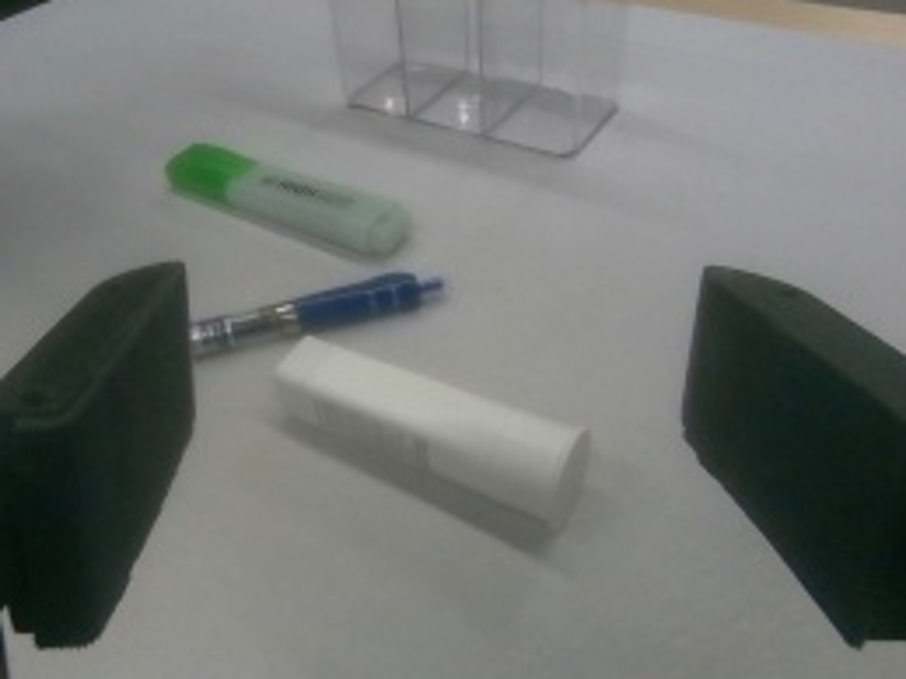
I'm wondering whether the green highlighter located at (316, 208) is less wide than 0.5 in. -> No
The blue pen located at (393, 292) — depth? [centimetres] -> It's roughly 26 cm from the lens.
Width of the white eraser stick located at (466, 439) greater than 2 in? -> No
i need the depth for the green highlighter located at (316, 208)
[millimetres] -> 300 mm or so.
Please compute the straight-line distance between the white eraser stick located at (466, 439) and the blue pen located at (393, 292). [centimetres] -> Looks like 8 cm.
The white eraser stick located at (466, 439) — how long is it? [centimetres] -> It's about 9 cm long.
